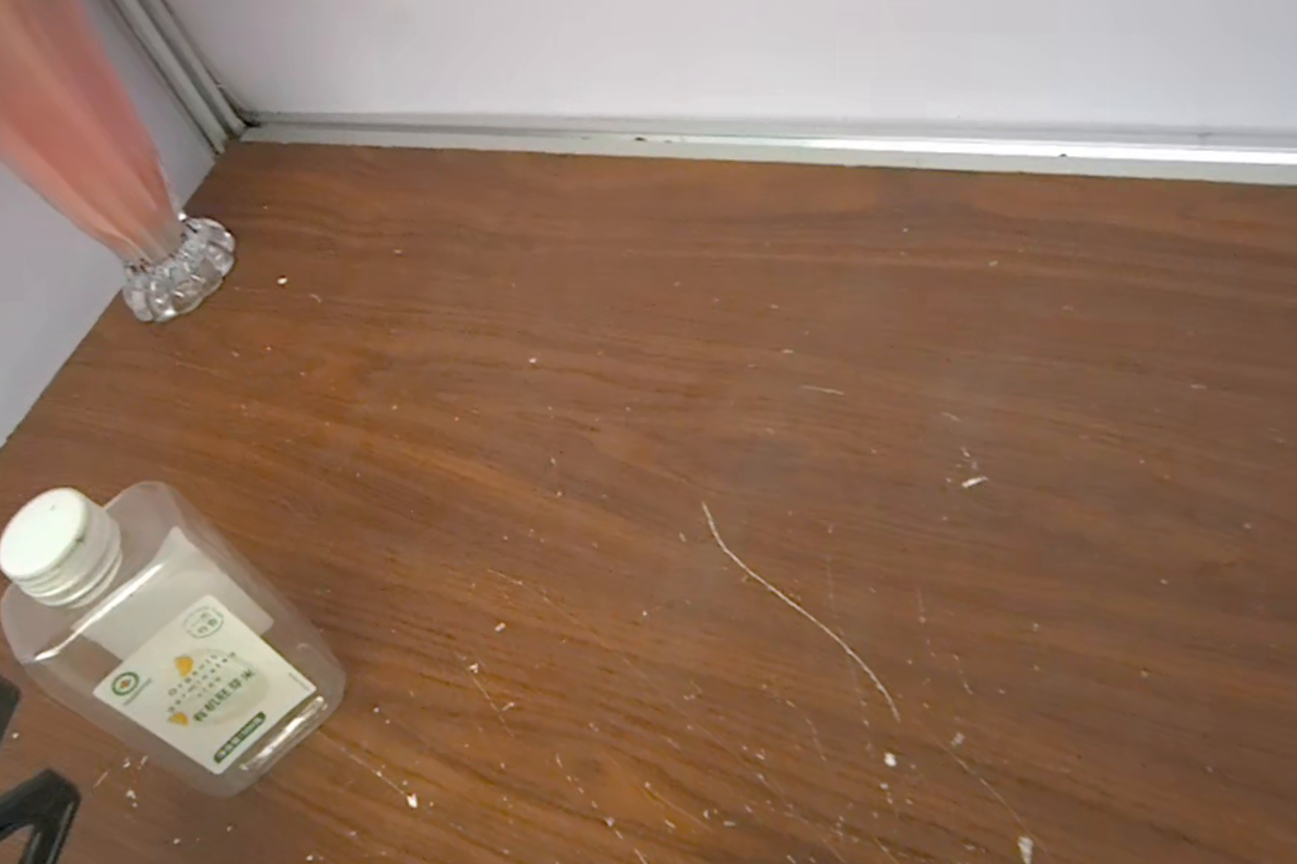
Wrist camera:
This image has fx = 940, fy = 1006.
**What is the true length of the squarish bottle seen at column 148, row 630, not its size in pixels (mm)? Number only.**
162

**Does the white ribbed bottle cap seen at column 64, row 543 measure wider than 30 millimetres across? Answer yes or no.**
Yes.

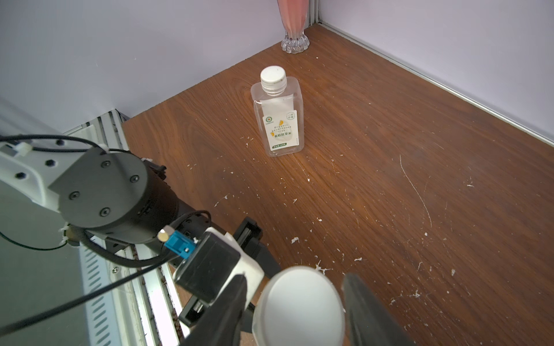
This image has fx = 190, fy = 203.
**Does the white cap seen at column 272, row 76 measure wider than 70 millimetres across? Answer yes or no.**
No.

